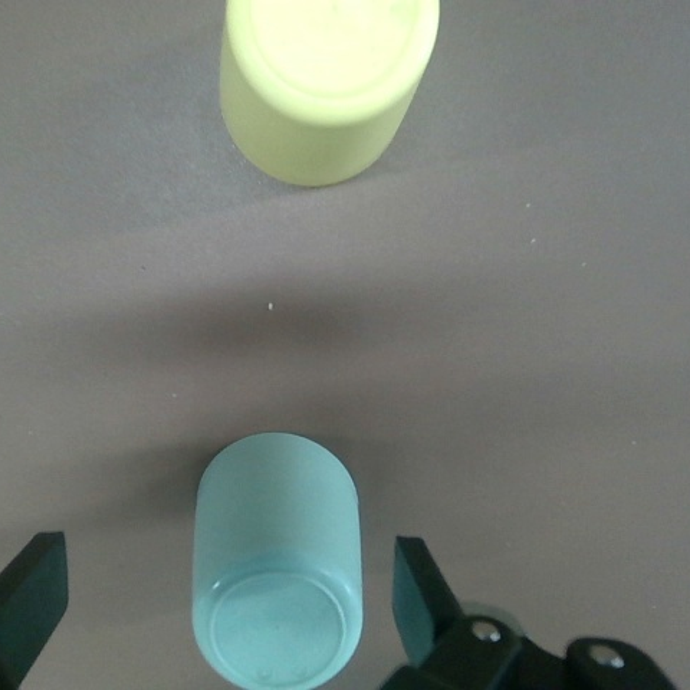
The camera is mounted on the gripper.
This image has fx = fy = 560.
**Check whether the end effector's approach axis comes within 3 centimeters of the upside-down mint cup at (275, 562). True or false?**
True

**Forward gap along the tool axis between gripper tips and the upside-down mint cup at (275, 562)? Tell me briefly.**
About 1.2 centimeters.

